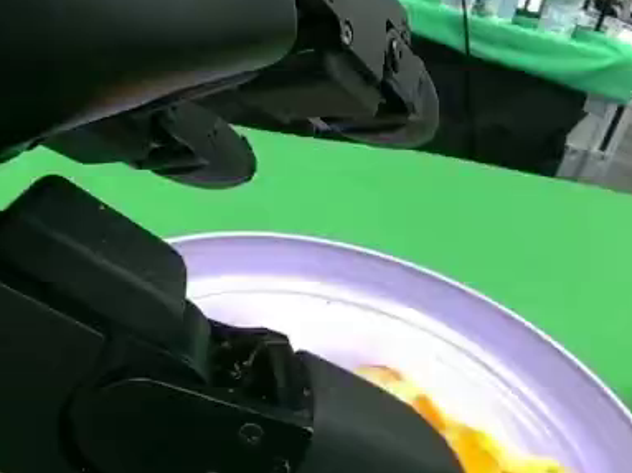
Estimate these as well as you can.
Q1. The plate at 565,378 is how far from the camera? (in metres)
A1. 0.238

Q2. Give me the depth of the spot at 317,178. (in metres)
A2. 0.434

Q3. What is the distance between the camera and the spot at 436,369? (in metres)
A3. 0.250

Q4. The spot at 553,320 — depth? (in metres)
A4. 0.324

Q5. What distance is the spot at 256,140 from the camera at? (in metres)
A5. 0.470

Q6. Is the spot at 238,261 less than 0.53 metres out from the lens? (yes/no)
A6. Yes.

